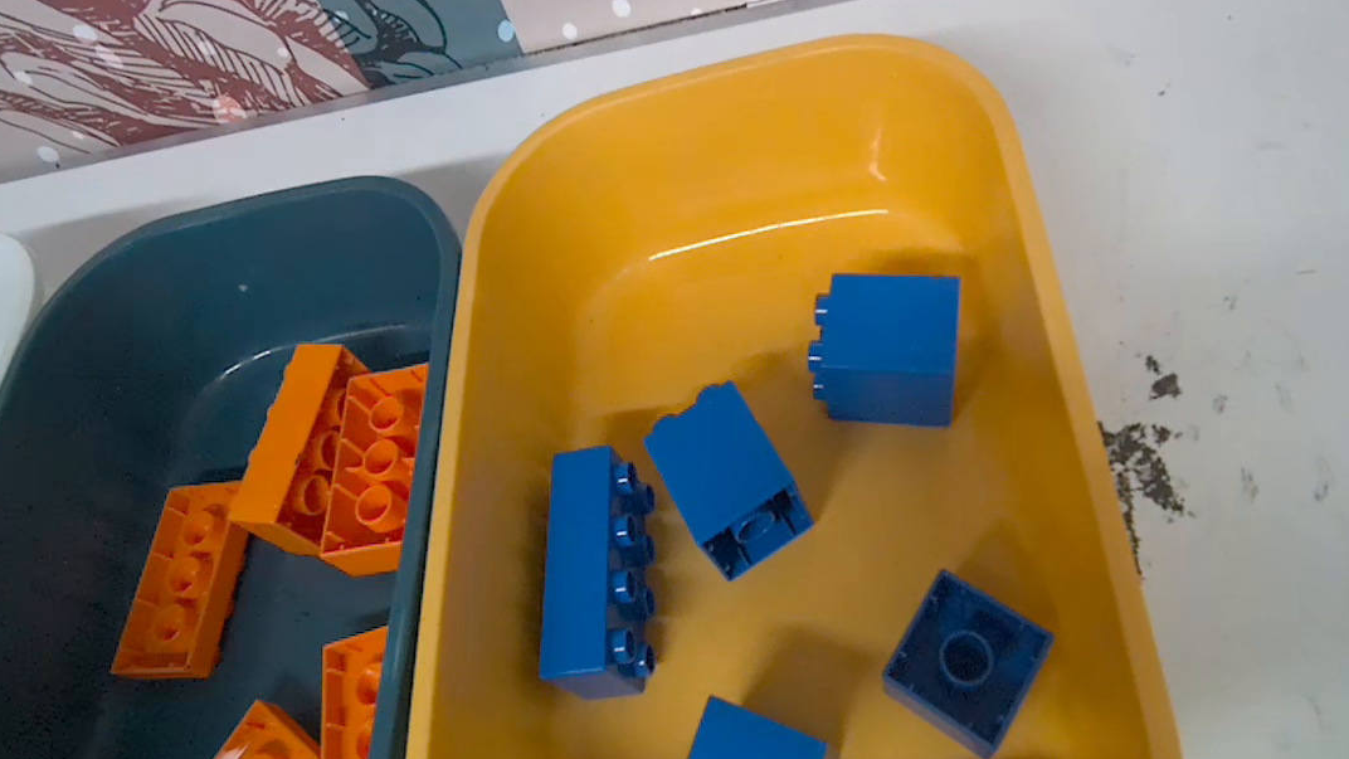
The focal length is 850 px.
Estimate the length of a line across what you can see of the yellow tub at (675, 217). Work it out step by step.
Real size ≈ 16.4 cm
Edges: (431, 553), (1129, 553)
Size in pixels = 1129 - 431 = 698 px
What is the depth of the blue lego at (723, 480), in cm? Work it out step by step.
Real size ≈ 3.1 cm
Edges: (678, 509), (774, 449)
Size in pixels = sqrt((774 - 678)^2 + (509 - 449)^2) = 113 px
Distance = focal length * real size / size in pixels = 850 * 3.1 / 113 = 23.3 cm
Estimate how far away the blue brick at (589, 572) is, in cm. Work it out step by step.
Real size ≈ 2.7 cm
Edges: (546, 572), (643, 572)
Size in pixels = 643 - 546 = 97 px
Distance = focal length * real size / size in pixels = 850 * 2.7 / 97 = 23.7 cm
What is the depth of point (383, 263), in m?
0.306
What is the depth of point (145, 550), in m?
0.313
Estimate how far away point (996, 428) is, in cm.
25.7
